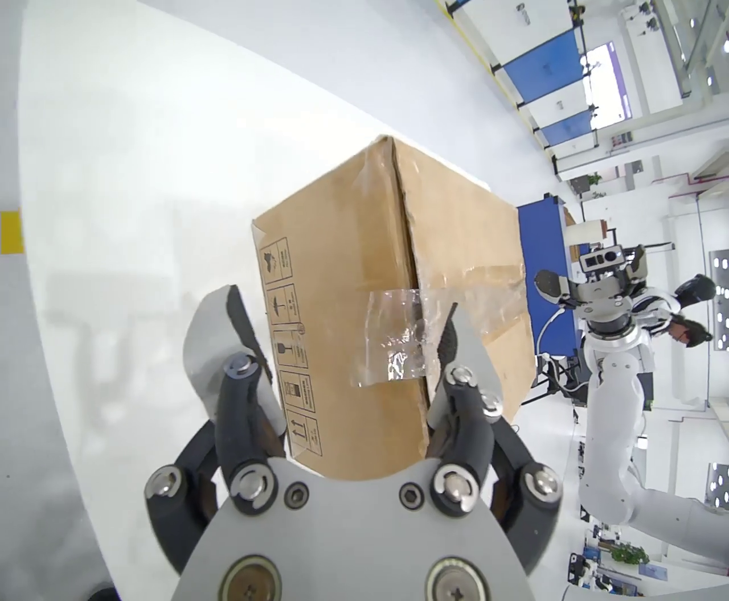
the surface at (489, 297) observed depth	9.9 inches.
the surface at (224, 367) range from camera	3.4 inches.
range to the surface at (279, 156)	11.2 inches.
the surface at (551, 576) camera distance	165.0 inches.
